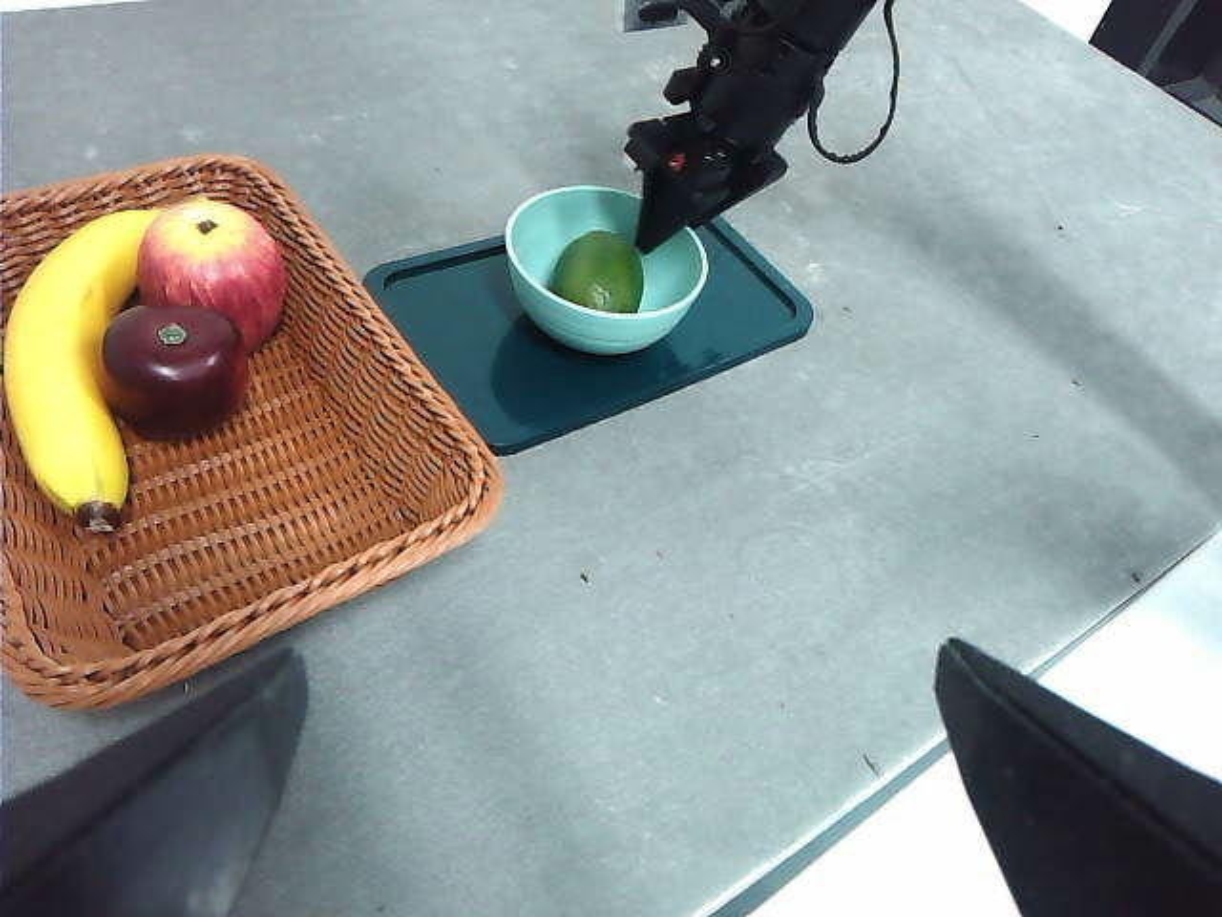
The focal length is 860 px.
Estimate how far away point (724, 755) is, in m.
0.385
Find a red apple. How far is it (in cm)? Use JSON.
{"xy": [212, 266], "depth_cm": 41.7}
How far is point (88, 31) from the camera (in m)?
0.649
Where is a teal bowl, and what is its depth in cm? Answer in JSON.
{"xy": [571, 327], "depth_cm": 48.4}
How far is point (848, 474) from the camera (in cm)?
50.4
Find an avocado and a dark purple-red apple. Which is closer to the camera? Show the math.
Avocado: pixel (600, 270), depth ~ 50.1 cm
Dark purple-red apple: pixel (172, 369), depth ~ 38.4 cm
Compare the depths: 38.4 < 50.1
Answer: dark purple-red apple
